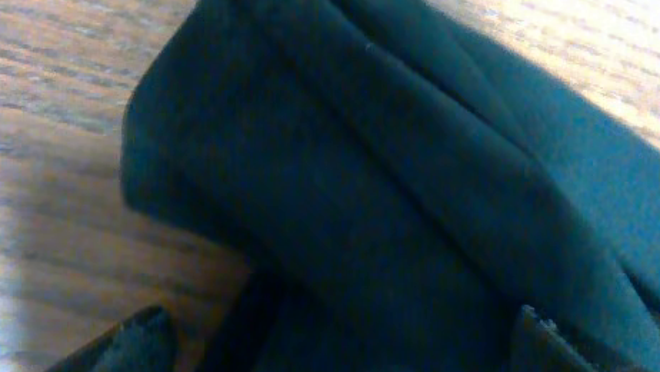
Q1. How far from the camera would you say the spot at (575,178) is? (in centimetres)
A1. 11.8 centimetres

Q2. please estimate depth for the spot at (426,201)
(in centimetres)
A2. 10.3 centimetres

Q3. Not the pixel distance, the real one: how far is the spot at (77,32) from the spot at (539,185)? (in centimetres)
A3. 10.9 centimetres

